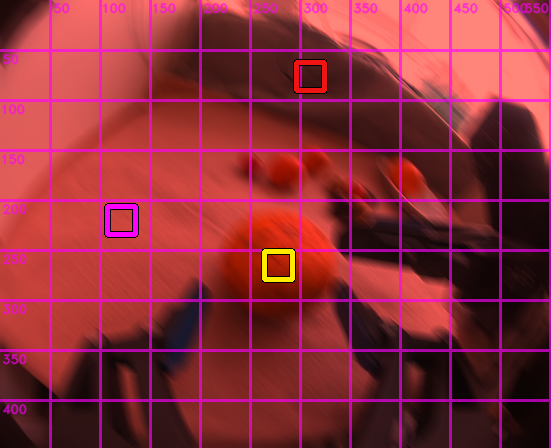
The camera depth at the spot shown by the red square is 30.3 centimetres.
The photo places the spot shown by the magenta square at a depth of 13.6 centimetres.
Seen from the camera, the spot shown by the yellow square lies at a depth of 10.5 centimetres.
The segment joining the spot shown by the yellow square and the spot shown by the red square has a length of 35.9 centimetres.
